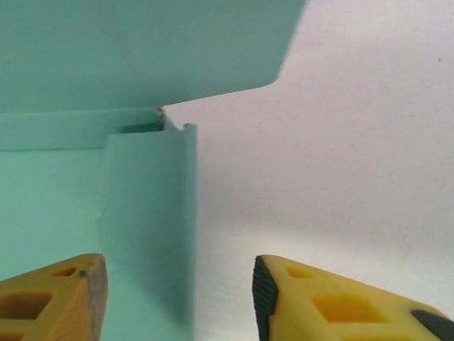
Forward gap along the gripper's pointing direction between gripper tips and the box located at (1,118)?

4.6 cm

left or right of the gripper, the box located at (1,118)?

left

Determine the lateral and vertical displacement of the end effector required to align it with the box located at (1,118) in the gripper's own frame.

6.3 cm left, 2.6 cm up

